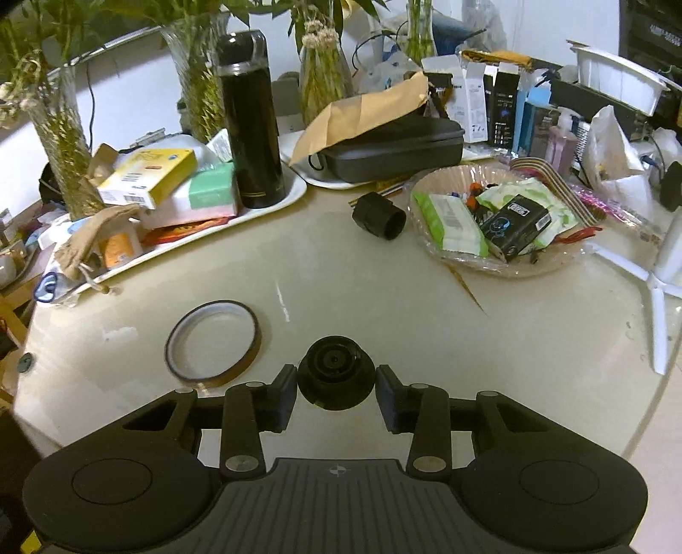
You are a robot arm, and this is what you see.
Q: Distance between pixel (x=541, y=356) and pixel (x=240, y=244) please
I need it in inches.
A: Just about 13.4 inches.
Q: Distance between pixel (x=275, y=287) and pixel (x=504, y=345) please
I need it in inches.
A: Just about 8.7 inches.
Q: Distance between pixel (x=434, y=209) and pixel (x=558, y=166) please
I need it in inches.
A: Just about 12.7 inches.
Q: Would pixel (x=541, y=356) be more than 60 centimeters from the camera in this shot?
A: no
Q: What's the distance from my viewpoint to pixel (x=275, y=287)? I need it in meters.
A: It's about 0.310 meters away.
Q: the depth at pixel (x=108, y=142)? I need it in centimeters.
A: 72.7 centimeters.
